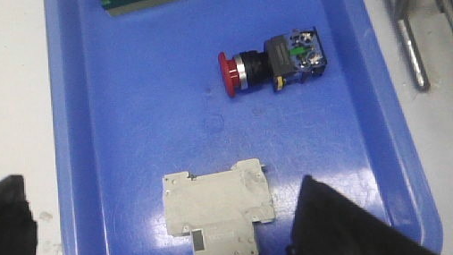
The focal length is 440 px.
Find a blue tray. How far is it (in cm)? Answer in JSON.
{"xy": [144, 110], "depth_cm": 38.0}
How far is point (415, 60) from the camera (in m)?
0.33
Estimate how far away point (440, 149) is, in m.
0.32
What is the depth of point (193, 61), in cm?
38.0
